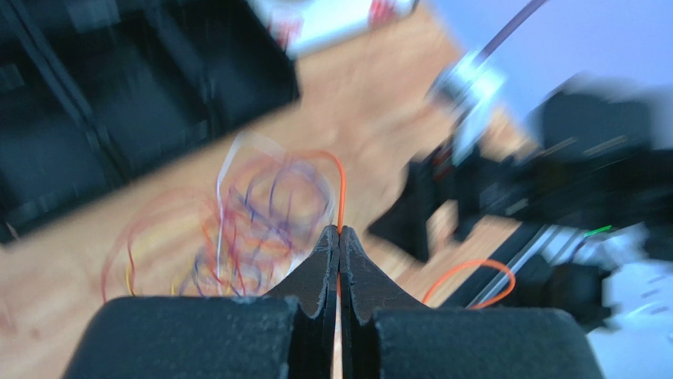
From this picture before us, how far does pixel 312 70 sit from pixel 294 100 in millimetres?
102

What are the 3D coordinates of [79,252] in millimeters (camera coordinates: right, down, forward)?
(-289, 66, 373)

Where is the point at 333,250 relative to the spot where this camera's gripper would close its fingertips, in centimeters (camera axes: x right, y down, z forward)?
(-0.2, 0.0, -3.8)

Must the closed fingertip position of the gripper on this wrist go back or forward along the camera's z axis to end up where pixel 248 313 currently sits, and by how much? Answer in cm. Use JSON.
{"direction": "back", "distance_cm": 11.7}

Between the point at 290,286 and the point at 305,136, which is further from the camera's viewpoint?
the point at 305,136

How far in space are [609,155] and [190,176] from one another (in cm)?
42.6

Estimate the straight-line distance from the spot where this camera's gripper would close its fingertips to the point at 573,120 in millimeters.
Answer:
166

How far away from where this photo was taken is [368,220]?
1.658ft

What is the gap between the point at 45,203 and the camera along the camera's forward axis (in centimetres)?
37.1

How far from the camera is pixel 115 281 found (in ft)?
1.23

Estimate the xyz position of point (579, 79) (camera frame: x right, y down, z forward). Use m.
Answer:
(0.415, -0.198, 0.589)

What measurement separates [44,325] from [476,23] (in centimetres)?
82.3

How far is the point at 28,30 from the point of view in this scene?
1.140 feet

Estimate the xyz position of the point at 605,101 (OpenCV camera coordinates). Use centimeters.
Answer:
(15.9, -5.5, 20.3)

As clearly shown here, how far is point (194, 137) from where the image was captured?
41.1cm

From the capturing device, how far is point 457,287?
0.52m

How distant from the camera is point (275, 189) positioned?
18.58 inches

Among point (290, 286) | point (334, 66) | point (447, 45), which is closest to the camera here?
point (290, 286)

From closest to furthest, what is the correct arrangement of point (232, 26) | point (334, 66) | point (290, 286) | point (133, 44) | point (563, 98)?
point (290, 286) < point (563, 98) < point (133, 44) < point (232, 26) < point (334, 66)

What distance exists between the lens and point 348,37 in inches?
23.63

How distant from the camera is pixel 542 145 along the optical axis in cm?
21.0

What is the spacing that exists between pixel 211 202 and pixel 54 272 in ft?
0.57

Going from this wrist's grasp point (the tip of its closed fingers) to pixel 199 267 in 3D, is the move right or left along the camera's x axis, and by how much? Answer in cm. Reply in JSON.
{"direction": "left", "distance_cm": 17.0}

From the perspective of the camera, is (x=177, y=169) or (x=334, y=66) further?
(x=334, y=66)

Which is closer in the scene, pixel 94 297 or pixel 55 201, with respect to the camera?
pixel 55 201

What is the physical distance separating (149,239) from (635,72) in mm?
743

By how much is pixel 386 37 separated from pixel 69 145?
1.721 ft
